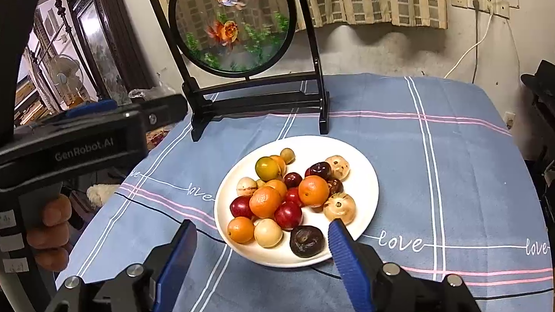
Measure the white plate at column 310, row 150 to the red fruit at column 289, row 215, straight line. In millimeters, please. Use a full sentence.
Answer: As the crow flies, the white plate at column 310, row 150 to the red fruit at column 289, row 215 is 158 millimeters.
Width of the red fruit at column 289, row 215 please. In millimeters, please. Use a full sentence.
Answer: Edge to edge, the red fruit at column 289, row 215 spans 37 millimeters.
Of the two, the red fruit at column 289, row 215 and the white plate, which one is farther back? Use a full sentence.
Answer: Depth comparison of the red fruit at column 289, row 215 and the white plate: the farther is the white plate.
